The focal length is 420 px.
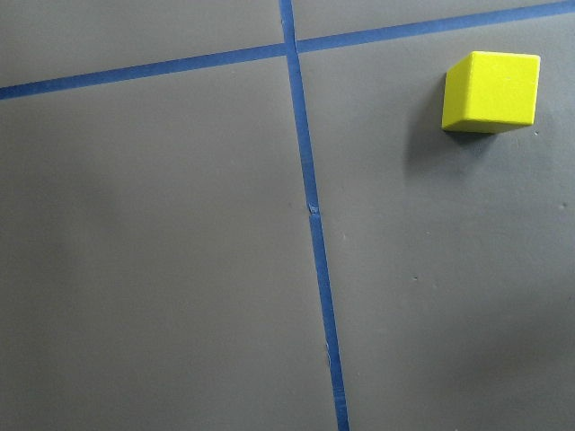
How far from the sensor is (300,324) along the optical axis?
35.5cm

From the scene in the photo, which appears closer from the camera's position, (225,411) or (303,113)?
(303,113)

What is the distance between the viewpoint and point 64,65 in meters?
0.340

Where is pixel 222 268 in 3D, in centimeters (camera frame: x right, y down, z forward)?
(-5.5, 4.3, 35.2)

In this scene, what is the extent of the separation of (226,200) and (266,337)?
121 mm

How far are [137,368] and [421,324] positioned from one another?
0.247m

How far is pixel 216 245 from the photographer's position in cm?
35.1

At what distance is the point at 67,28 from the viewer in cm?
33.7

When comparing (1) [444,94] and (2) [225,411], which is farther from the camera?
(2) [225,411]

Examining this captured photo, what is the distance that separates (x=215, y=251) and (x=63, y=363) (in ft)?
0.544

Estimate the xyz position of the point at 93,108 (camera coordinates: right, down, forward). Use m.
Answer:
(-0.159, -0.090, 0.343)

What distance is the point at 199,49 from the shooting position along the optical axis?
33.7cm

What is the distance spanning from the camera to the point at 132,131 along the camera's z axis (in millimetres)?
344

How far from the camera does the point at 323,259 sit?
0.350m

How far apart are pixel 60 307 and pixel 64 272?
0.101 feet

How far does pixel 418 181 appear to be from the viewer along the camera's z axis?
1.125 feet

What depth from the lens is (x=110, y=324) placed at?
35.8 centimetres

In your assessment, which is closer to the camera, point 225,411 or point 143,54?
point 143,54

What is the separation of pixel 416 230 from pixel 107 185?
25.9 centimetres

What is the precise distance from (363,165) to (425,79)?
84 millimetres

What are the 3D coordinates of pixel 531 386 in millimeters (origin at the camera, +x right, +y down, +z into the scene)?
(208, 145, 356)
